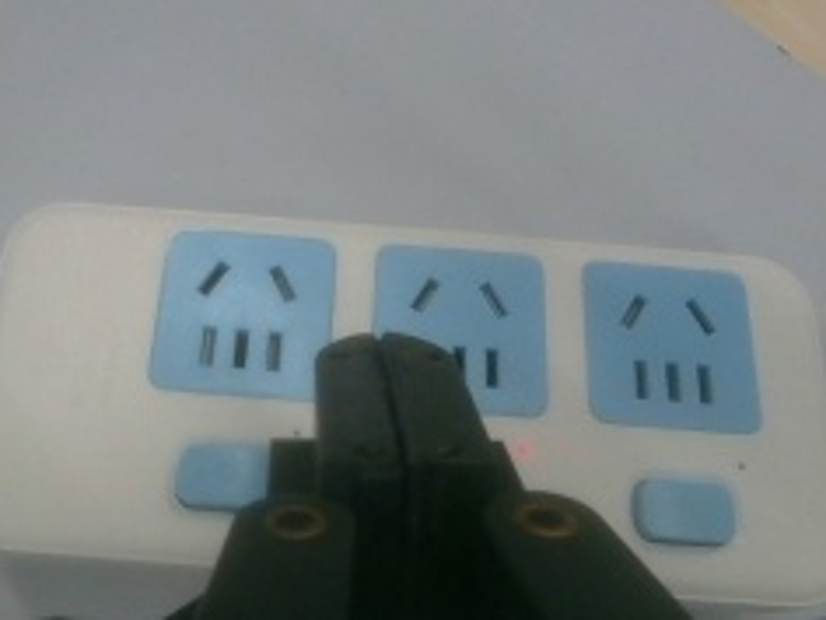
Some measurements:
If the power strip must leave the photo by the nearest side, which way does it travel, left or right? Right
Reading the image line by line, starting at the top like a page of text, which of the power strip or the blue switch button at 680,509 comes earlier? The power strip
